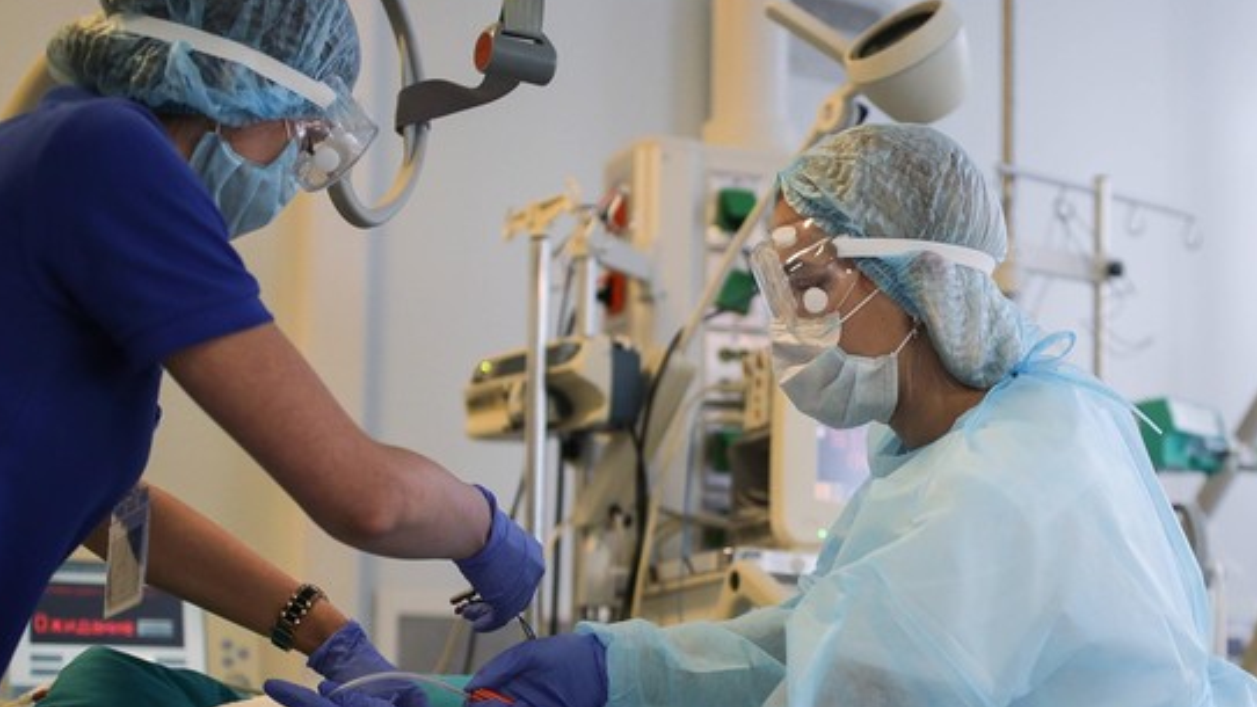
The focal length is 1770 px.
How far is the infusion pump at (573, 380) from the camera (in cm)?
386.7
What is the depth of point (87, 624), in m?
3.221
